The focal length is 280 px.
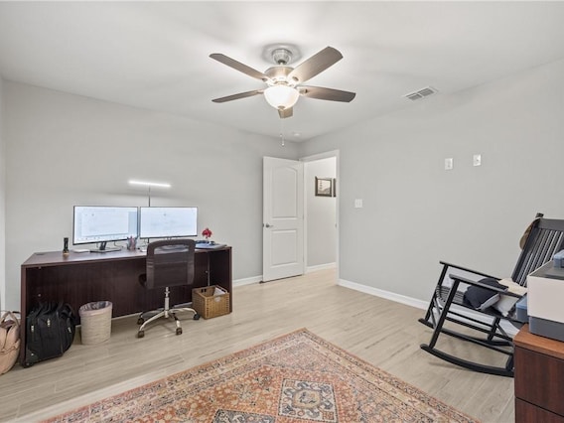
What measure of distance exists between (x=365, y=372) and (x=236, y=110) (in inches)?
120

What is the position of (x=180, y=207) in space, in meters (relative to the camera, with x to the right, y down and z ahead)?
(-1.26, -0.06, 3.52)

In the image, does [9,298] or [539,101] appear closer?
[539,101]

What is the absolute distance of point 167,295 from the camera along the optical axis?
286 cm

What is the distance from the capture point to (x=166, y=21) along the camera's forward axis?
1.85 meters

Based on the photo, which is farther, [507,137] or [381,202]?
[381,202]

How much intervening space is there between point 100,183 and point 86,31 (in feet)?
5.41

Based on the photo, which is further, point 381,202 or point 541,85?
point 381,202

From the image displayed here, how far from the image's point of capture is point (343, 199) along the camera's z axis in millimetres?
4138

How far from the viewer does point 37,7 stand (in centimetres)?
176

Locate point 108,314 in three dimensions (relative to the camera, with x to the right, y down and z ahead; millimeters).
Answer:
(-1520, 906, 2512)

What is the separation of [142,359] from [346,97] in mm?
2577

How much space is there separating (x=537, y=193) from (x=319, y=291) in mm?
2612

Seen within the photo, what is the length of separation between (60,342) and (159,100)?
8.07 ft

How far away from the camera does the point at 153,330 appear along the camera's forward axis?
2.70 metres

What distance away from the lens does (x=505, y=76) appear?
244 centimetres

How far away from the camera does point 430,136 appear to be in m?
3.04

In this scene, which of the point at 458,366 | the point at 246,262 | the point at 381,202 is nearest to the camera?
the point at 458,366

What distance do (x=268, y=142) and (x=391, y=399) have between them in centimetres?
378

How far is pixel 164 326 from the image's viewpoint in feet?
9.10

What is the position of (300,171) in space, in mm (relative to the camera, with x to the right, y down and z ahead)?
(329, -698, 4799)

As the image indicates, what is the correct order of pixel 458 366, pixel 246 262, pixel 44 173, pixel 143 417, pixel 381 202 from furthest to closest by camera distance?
pixel 246 262
pixel 381 202
pixel 44 173
pixel 458 366
pixel 143 417

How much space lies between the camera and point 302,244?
15.8 feet
